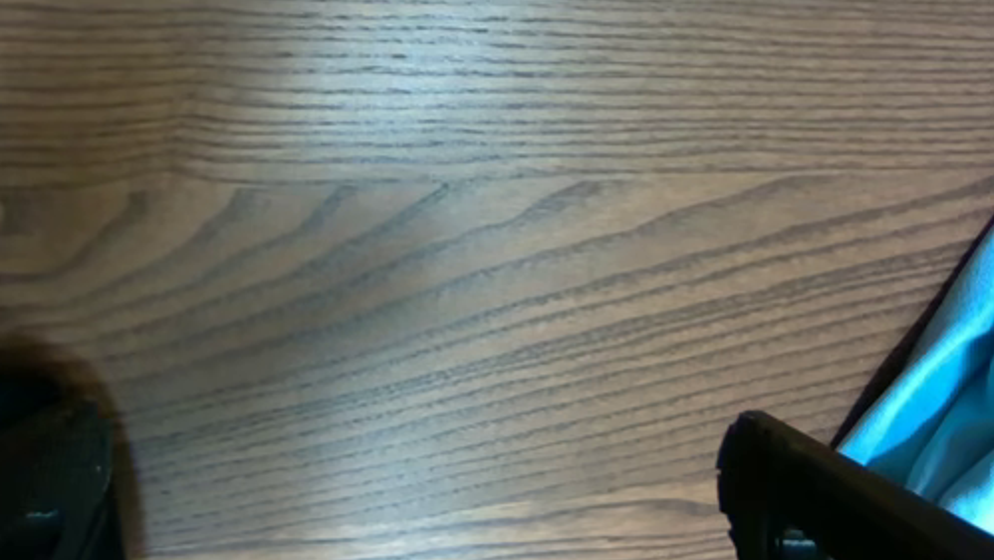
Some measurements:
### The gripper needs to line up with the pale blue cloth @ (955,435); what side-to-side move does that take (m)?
0.222 meters right

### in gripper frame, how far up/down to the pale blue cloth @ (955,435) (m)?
0.130 meters down

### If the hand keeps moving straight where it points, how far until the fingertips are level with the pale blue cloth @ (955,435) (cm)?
Around 12.6 centimeters

